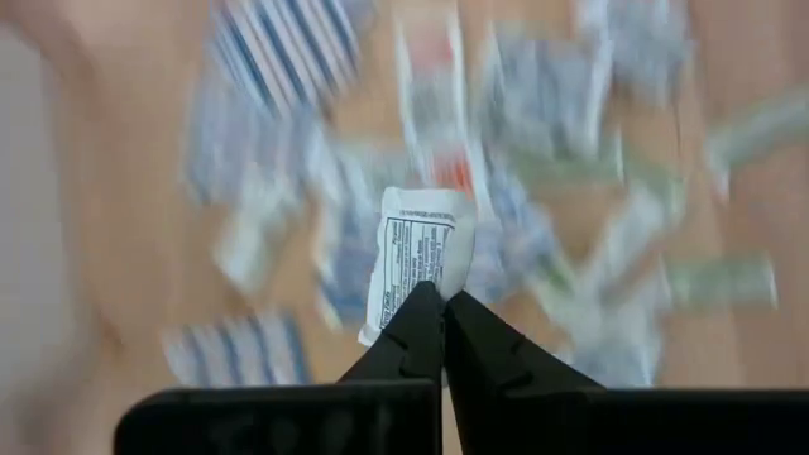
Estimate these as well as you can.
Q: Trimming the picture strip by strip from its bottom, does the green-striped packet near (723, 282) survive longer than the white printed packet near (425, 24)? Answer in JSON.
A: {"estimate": "no"}
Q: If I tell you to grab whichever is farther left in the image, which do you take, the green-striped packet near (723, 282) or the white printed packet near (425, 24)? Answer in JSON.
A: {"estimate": "the white printed packet"}
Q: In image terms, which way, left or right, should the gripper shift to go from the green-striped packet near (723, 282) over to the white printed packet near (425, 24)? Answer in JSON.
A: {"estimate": "left"}
